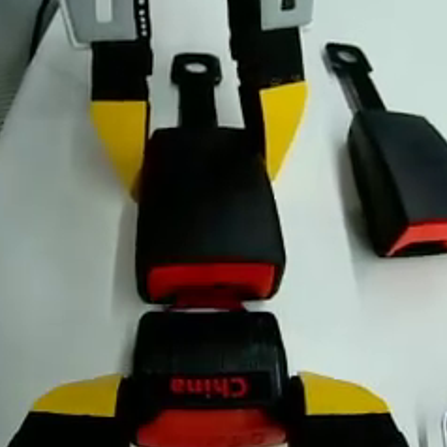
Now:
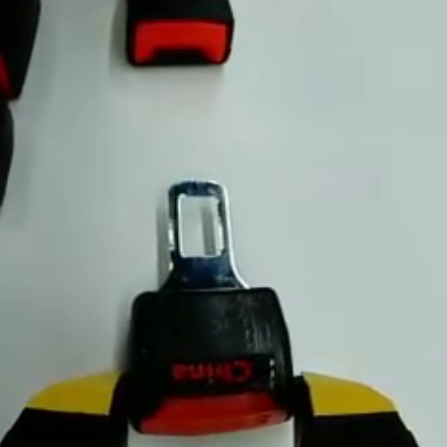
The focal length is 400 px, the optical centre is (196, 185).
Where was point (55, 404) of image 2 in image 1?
on the gripper
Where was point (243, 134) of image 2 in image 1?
out of view
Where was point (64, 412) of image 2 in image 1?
on the gripper
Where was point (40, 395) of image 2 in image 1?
on the gripper
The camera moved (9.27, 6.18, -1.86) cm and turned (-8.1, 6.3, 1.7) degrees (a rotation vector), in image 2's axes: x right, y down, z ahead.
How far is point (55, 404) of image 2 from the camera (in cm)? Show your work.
Same point in image 1: it moves with the camera, so can't triangulate
Depth ≈ 8.2 cm
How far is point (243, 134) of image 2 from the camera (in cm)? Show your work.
Same point in image 1: out of view, so can't triangulate
Depth ≈ 18.6 cm
